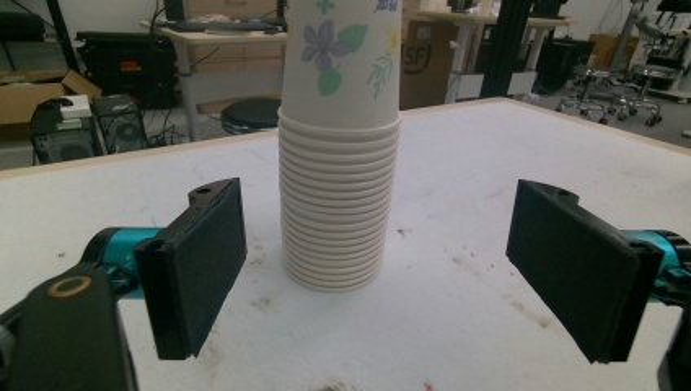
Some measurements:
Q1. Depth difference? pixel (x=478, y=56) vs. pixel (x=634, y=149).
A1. 185.8 cm

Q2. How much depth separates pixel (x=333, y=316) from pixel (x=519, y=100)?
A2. 251.8 cm

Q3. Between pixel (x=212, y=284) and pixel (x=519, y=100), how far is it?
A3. 307.8 cm

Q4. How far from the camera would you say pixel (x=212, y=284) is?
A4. 8.2 cm

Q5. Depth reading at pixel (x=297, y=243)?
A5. 22.0 cm

